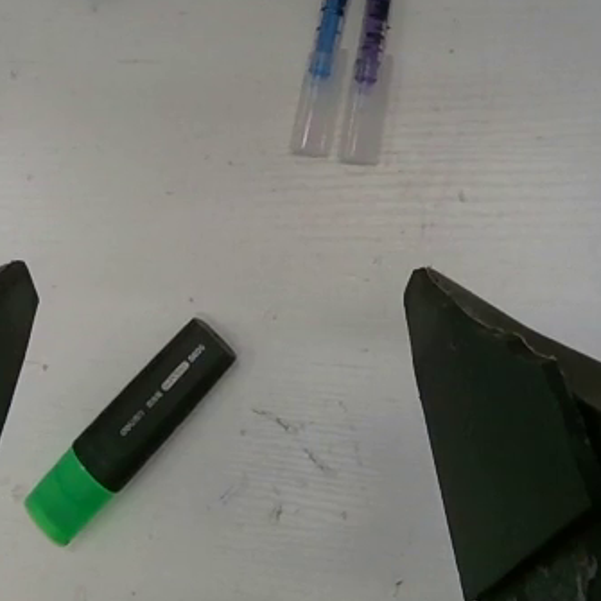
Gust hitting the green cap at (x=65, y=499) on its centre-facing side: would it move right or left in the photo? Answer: Left.
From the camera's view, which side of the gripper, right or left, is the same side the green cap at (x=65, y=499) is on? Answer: Left.
